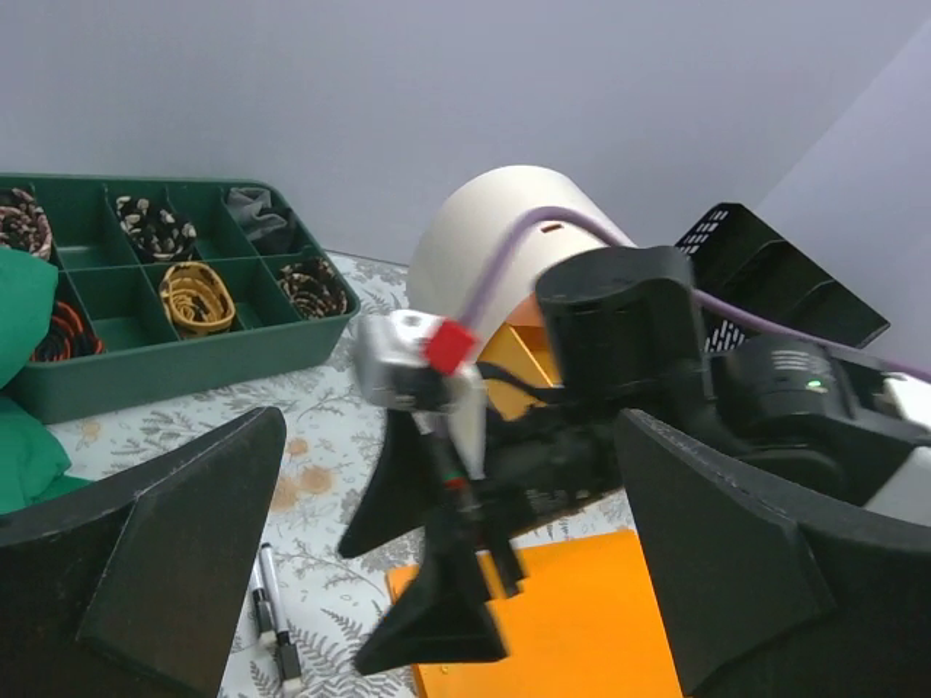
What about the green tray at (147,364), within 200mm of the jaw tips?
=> No.
